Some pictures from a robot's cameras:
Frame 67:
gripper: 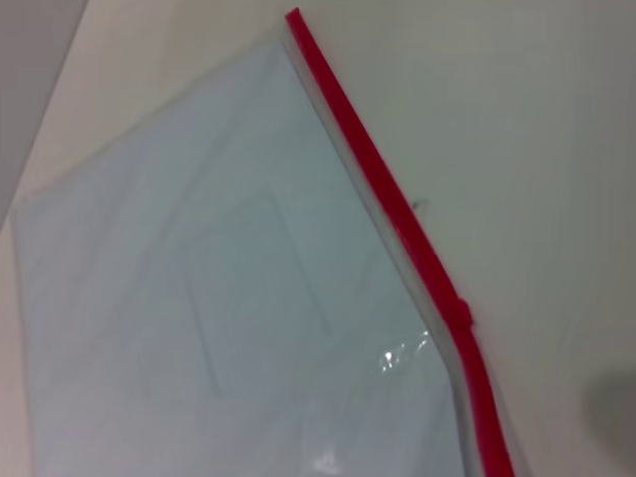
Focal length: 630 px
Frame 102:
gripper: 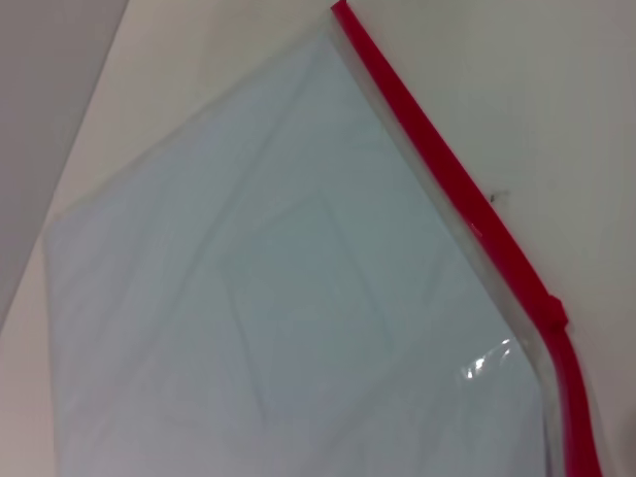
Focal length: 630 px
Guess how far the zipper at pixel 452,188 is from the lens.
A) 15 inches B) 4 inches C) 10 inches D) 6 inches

C

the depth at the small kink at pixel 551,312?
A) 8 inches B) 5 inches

A

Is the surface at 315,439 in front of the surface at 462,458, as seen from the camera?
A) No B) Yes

A

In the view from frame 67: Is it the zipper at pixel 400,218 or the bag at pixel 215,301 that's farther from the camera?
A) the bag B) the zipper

A

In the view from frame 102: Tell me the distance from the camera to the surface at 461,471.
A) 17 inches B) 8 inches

B

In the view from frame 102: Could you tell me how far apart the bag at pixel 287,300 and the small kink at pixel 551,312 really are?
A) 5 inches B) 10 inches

A

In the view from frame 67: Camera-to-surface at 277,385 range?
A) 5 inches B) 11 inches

B

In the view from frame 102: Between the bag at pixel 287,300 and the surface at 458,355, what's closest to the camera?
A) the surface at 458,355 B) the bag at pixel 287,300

A

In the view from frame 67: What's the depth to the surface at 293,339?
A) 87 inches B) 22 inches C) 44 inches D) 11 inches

D

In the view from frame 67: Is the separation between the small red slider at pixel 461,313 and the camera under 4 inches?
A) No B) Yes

A

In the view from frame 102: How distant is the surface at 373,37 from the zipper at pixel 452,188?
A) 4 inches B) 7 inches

A

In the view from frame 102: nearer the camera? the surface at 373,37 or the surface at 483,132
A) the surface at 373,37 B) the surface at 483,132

B

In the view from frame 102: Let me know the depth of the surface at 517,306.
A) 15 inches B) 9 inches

B

